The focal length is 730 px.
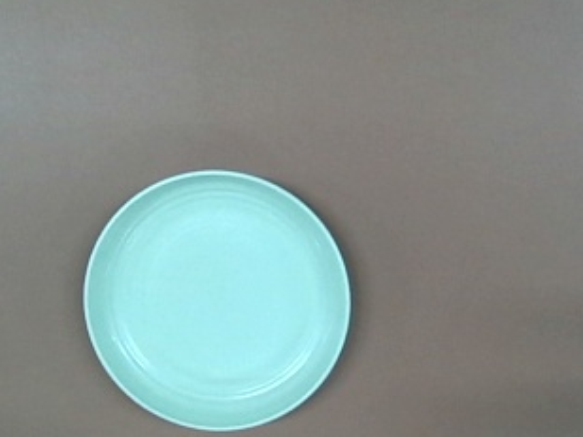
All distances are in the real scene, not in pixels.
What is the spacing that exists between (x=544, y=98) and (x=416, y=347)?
211 millimetres

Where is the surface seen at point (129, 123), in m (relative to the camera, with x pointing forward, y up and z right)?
(0.560, 0.071, -0.122)

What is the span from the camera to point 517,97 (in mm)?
545

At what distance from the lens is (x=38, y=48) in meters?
0.56

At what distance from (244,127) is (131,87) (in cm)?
9.0

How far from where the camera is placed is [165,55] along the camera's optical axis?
554mm

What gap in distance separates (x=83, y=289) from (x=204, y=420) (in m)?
0.14

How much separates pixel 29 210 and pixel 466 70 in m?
0.35

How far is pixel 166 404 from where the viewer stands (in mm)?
561

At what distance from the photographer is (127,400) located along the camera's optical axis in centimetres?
57.9

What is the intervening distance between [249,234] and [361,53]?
0.16 m

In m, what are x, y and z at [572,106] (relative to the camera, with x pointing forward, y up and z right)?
(0.544, 0.082, 0.208)

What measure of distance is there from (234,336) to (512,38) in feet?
1.00

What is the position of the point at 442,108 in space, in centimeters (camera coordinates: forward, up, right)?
(54.8, 8.1, 11.2)

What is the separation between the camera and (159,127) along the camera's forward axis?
1.834 feet

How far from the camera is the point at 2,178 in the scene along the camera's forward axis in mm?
568

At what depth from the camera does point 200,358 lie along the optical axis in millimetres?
568

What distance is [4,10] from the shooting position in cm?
55.7
